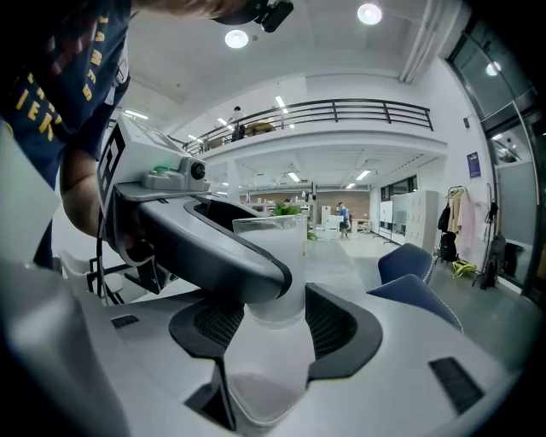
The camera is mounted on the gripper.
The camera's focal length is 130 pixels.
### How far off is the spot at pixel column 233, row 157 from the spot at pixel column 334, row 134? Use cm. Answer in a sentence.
The Euclidean distance from the spot at pixel column 334, row 134 to the spot at pixel column 233, row 157 measures 254.3 centimeters.

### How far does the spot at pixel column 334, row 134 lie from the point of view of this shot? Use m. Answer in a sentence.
The spot at pixel column 334, row 134 lies at roughly 2.274 meters from the camera.

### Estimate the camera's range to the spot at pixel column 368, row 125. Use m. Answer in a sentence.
Seen from the camera, the spot at pixel column 368, row 125 lies at a depth of 1.937 meters.

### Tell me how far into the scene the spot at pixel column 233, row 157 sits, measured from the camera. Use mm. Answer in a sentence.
Looking through the camera, the spot at pixel column 233, row 157 is about 3177 millimeters away.

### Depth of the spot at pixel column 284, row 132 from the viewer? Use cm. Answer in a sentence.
From the viewpoint of this photo, the spot at pixel column 284, row 132 is 255.7 centimeters away.

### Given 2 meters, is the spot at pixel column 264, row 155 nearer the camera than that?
no

